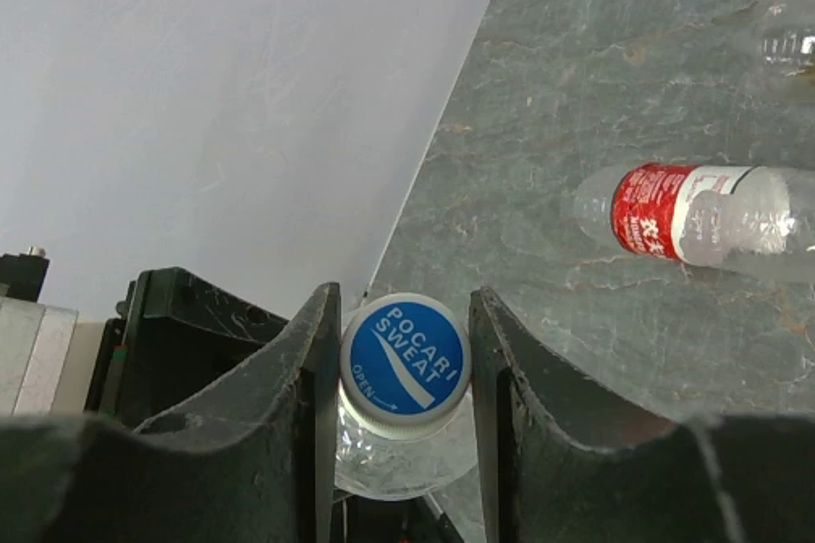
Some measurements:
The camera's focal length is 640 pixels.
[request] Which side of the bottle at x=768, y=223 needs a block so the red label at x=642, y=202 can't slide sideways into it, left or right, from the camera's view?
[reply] left
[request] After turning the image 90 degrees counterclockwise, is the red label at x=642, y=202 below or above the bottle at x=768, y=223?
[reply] below
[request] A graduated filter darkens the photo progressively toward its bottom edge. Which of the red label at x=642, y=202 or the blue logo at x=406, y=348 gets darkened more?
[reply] the blue logo
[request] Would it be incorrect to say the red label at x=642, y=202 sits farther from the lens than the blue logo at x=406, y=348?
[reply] no
